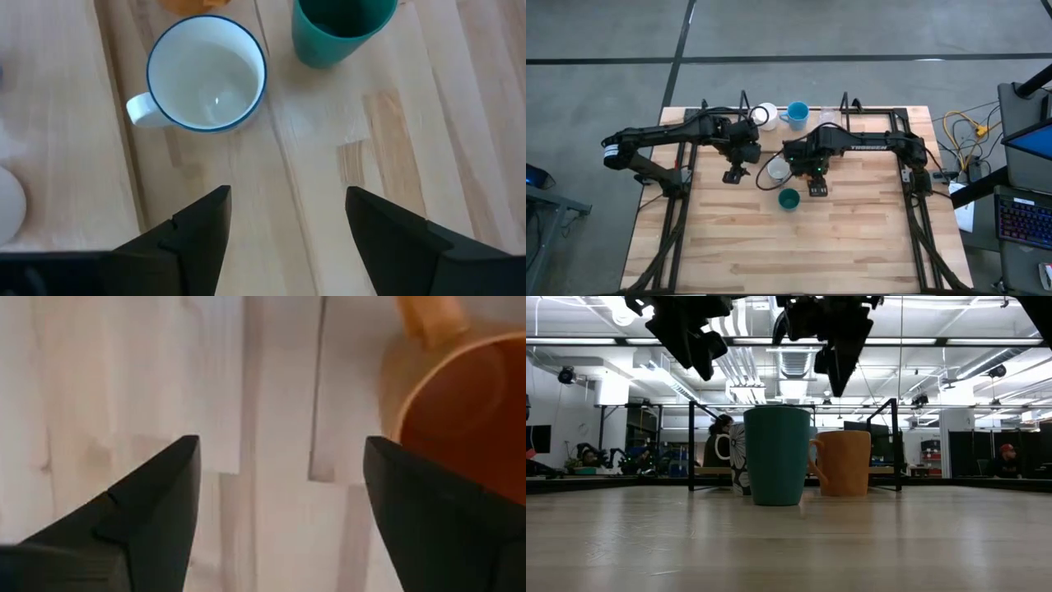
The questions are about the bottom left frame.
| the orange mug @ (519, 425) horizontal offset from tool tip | 12.2 cm to the right |
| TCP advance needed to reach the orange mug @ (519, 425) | 9.5 cm |
